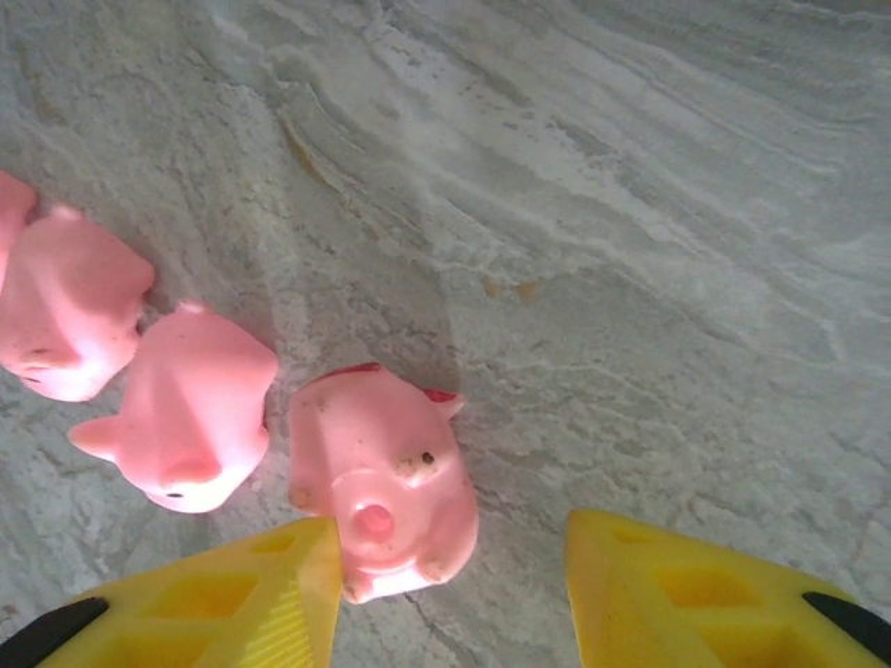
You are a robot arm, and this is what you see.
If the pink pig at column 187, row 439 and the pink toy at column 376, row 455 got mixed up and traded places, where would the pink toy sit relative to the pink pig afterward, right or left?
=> left
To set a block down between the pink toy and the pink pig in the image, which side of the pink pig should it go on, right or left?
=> right
